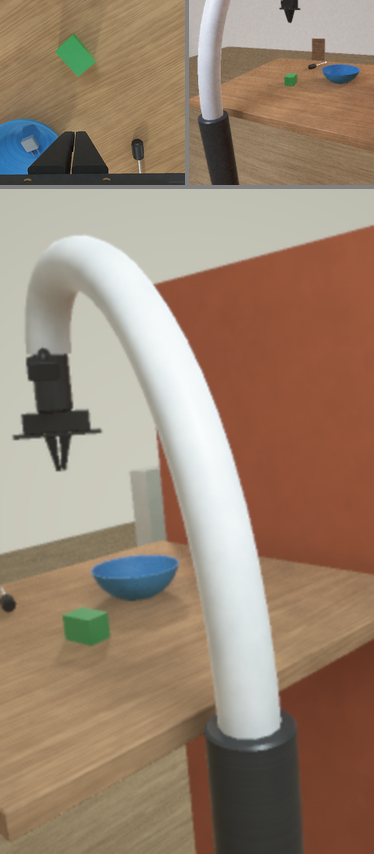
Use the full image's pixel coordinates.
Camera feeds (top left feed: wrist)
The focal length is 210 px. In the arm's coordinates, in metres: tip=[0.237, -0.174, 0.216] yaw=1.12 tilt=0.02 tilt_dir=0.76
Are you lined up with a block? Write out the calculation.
Block: pixel (75, 55)
Spot straight below the gripper: (81, 63)
Error right in the image ~ -0.008 m
Error up in the image ~ 0.013 m
Image right, in the arm's axes = (cos(yaw), sin(yaw)) = (cos(1.12), sin(1.12)) = (0.436, 0.900)
Image up, in the arm's axes = (-sin(yaw), cos(yaw)) = (-0.900, 0.436)
Move = error right * image right + error up * image up = -0.008 * (0.436, 0.900) + 0.013 * (-0.900, 0.436) = (-0.015, -0.002) m
Goal = tip + move = (0.237, -0.174) + (-0.015, -0.002) = (0.222, -0.176) m
Length of the move = sqrt((-0.015)**2 + (-0.002)**2) = 0.015 m
Lined up (within 0.02 m)? 0.015 < 0.02, so yes
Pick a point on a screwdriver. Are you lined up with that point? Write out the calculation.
Screwdriver: pixel (138, 151)
Spot straight below the gripper: (81, 63)
Error right in the image ~ 0.113 m
Error up in the image ~ -0.188 m
Image right, in the arm's axes = (cos(yaw), sin(yaw)) = (cos(1.12), sin(1.12)) = (0.436, 0.900)
Image up, in the arm's axes = (-sin(yaw), cos(yaw)) = (-0.900, 0.436)
Move = error right * image right + error up * image up = 0.113 * (0.436, 0.900) + (-0.188) * (-0.900, 0.436) = (0.218, 0.020) m
Goal = tip + move = (0.237, -0.174) + (0.218, 0.020) = (0.455, -0.154) m
Length of the move = sqrt(0.218**2 + 0.020**2) = 0.219 m
Lined up (within 0.02 m)? 0.219 >= 0.02, so no
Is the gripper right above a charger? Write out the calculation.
Charger: pixel (31, 144)
Spot straight below the gripper: (81, 63)
Error right in the image ~ -0.102 m
Error up in the image ~ -0.168 m
Image right, in the arm's axes = (cos(yaw), sin(yaw)) = (cos(1.12), sin(1.12)) = (0.436, 0.900)
Image up, in the arm's axes = (-sin(yaw), cos(yaw)) = (-0.900, 0.436)
Move = error right * image right + error up * image up = -0.102 * (0.436, 0.900) + (-0.168) * (-0.900, 0.436) = (0.107, -0.165) m
Goal = tip + move = (0.237, -0.174) + (0.107, -0.165) = (0.344, -0.339) m
Length of the move = sqrt(0.107**2 + (-0.165)**2) = 0.197 m
Lined up (within 0.02 m)? 0.197 >= 0.02, so no
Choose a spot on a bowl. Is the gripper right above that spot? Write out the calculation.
Bowl: pixel (10, 148)
Spot straight below the gripper: (81, 63)
Error right in the image ~ -0.149 m
Error up in the image ~ -0.185 m
Image right, in the arm's axes = (cos(yaw), sin(yaw)) = (cos(1.12), sin(1.12)) = (0.436, 0.900)
Image up, in the arm's axes = (-sin(yaw), cos(yaw)) = (-0.900, 0.436)
Move = error right * image right + error up * image up = -0.149 * (0.436, 0.900) + (-0.185) * (-0.900, 0.436) = (0.102, -0.215) m
Goal = tip + move = (0.237, -0.174) + (0.102, -0.215) = (0.339, -0.389) m
Length of the move = sqrt(0.102**2 + (-0.215)**2) = 0.238 m
Lined up (within 0.02 m)? 0.238 >= 0.02, so no
